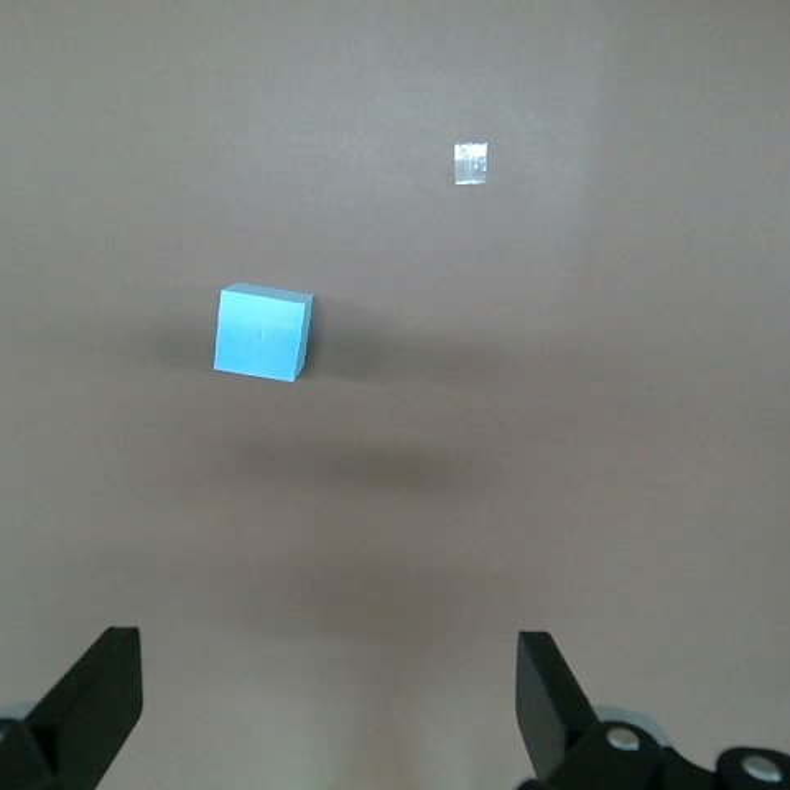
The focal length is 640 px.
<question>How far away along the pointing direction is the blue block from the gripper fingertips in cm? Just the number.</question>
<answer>31.6</answer>
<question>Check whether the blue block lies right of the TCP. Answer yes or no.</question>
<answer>No</answer>
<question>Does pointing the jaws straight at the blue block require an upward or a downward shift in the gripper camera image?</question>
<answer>up</answer>
